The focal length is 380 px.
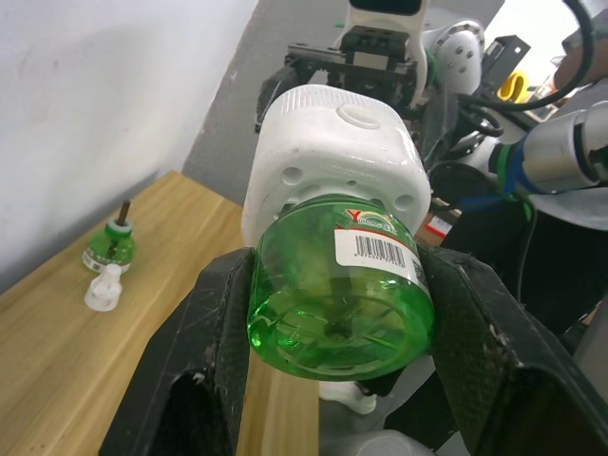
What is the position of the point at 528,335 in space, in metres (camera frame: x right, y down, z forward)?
(0.037, 0.018, 0.060)

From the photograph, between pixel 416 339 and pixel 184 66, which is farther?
pixel 184 66

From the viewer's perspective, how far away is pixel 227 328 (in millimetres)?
66

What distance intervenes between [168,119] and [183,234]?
152 millimetres

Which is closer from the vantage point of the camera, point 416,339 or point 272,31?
point 416,339

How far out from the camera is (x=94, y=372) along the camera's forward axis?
27.7cm

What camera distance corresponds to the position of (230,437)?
0.214 ft

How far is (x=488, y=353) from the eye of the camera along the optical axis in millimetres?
62

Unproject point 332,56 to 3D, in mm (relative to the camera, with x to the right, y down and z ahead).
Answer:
(18, -96, 212)

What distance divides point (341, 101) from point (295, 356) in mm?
78

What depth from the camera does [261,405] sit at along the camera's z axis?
1.094ft

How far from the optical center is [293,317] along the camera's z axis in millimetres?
77

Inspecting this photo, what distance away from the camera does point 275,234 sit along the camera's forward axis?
9.0cm

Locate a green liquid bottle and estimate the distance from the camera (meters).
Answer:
(338, 305), 0.074 meters

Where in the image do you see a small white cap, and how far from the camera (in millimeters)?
(104, 287), 314 millimeters

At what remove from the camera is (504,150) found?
316mm

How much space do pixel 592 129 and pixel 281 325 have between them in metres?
0.312

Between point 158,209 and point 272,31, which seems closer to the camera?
point 158,209

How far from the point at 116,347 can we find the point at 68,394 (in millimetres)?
52
